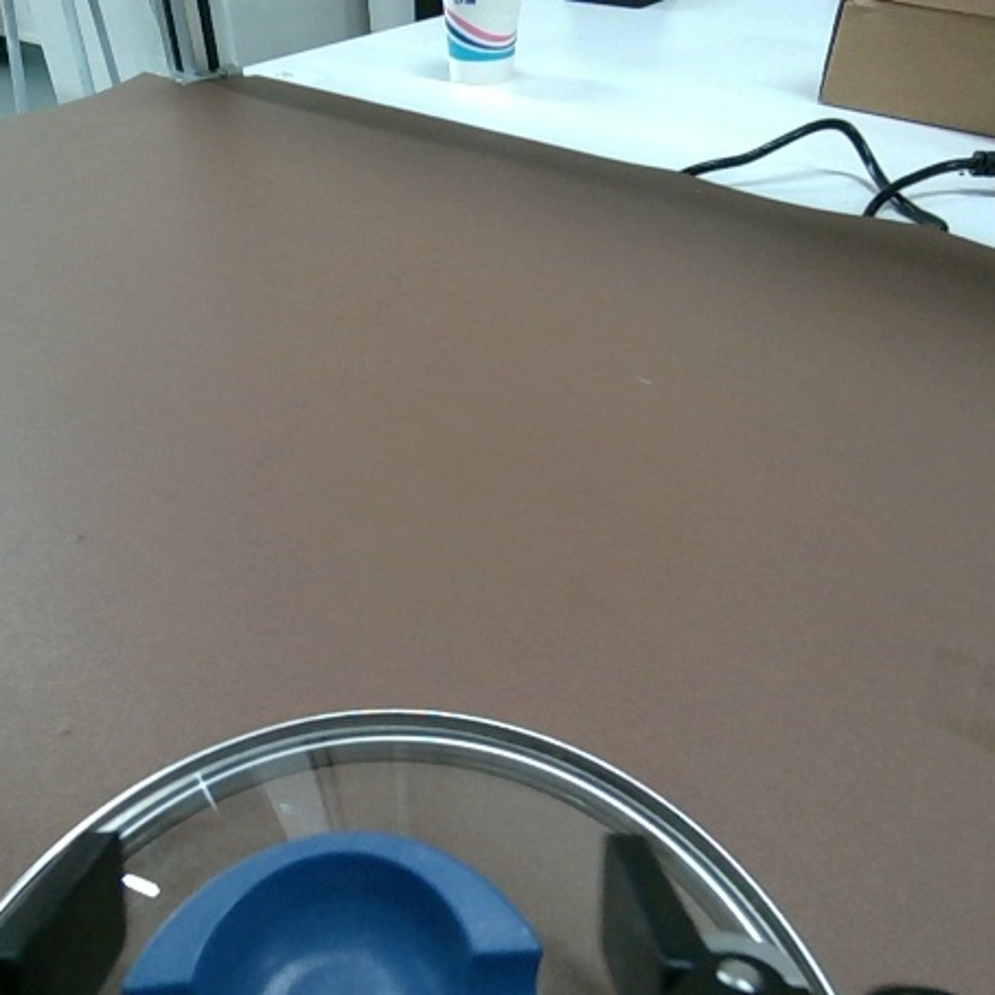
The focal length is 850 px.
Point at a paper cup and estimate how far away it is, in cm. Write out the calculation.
Pixel: (472, 44)
Opposite edges: (448, 41), (516, 41)
Apparent span = 516 - 448 = 68 px
True span: about 5.4 cm
Depth = focal length * true span / apparent span = 850 * 5.4 / 68 = 67.5 cm
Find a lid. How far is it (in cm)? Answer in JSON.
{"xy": [502, 798], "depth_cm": 19.4}
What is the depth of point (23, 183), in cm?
50.3
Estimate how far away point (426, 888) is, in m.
0.143
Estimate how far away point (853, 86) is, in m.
0.595
